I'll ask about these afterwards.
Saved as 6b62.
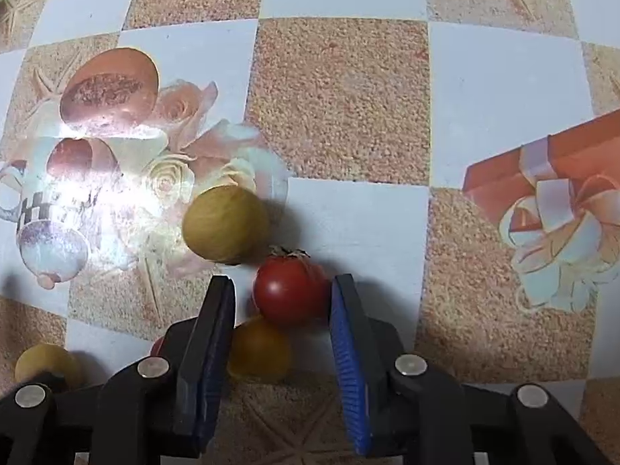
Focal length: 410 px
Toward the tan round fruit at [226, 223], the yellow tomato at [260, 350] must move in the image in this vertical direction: up.
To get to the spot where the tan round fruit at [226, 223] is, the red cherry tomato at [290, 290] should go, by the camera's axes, 0.018 meters left, 0.018 meters up and 0.007 meters forward.
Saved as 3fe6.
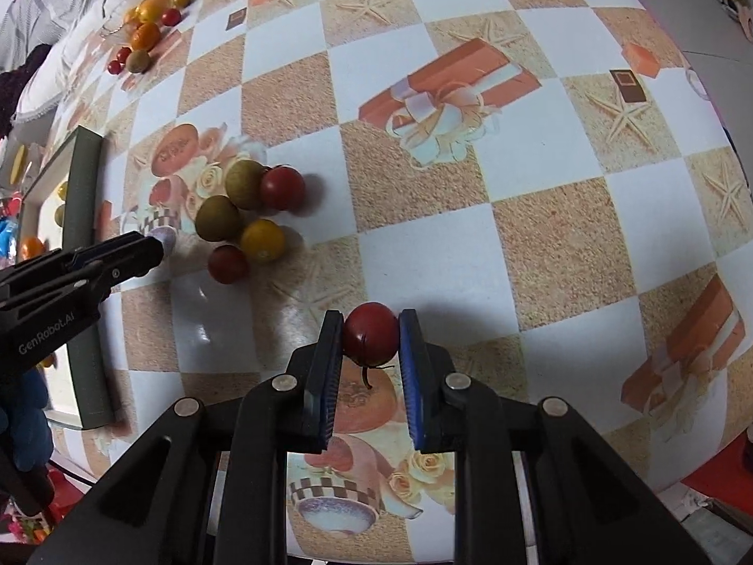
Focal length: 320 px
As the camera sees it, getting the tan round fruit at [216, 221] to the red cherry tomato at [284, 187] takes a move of 0.038 meters right, 0.016 meters up and 0.003 meters back.
